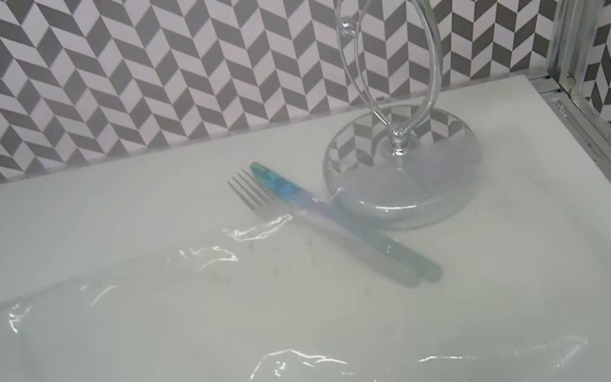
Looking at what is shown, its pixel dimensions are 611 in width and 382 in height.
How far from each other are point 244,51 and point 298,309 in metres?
0.27

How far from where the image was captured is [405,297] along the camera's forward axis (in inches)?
11.86

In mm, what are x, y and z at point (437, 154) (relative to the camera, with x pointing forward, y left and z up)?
(387, -127, 31)

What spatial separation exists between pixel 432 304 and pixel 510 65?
334 mm

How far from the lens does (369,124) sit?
1.446ft

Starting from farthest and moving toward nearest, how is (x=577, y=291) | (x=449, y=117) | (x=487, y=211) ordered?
(x=449, y=117)
(x=487, y=211)
(x=577, y=291)

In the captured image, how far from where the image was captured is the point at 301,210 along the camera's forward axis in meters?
0.38

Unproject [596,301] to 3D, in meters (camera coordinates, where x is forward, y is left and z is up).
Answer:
(0.278, -0.207, -0.074)

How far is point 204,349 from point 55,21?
33.0cm

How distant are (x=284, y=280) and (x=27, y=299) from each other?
0.22 m

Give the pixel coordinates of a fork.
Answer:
(260, 194)

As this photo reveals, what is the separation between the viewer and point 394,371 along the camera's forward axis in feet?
0.86

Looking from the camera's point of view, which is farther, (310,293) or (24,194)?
(24,194)

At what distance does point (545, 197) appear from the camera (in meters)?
0.35

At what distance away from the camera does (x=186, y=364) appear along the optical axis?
0.946ft

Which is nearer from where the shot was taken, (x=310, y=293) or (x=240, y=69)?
(x=310, y=293)

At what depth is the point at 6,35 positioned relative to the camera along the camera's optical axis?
1.384 ft

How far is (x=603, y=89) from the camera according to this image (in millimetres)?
457
